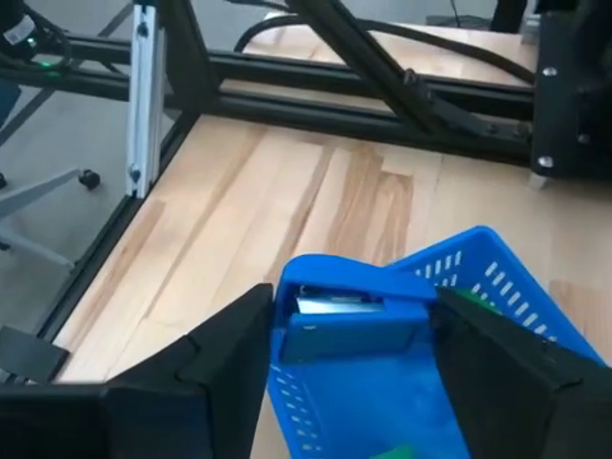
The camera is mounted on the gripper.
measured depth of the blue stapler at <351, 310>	10 cm.
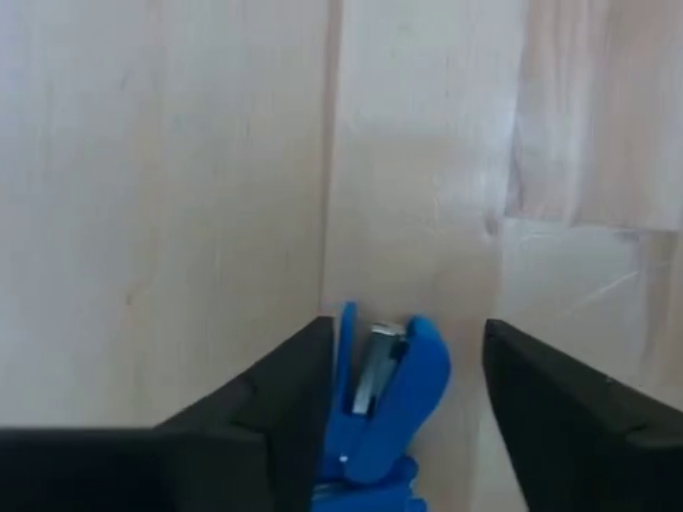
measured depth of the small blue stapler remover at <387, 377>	11 cm.
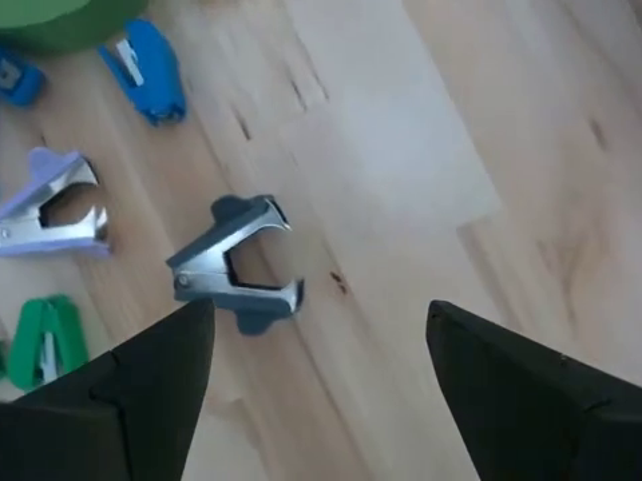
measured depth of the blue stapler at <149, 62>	17 cm.
